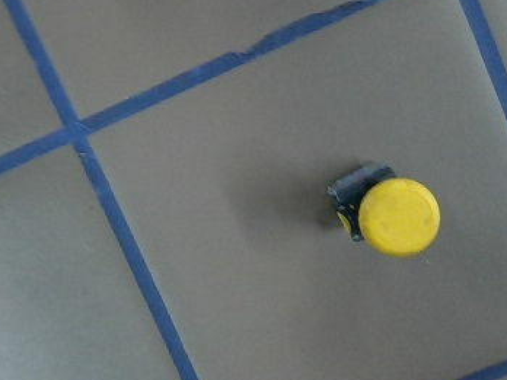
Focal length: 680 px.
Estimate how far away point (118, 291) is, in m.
0.415
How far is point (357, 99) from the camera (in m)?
0.396
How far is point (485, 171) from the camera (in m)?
0.399
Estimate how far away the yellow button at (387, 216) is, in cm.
32.3
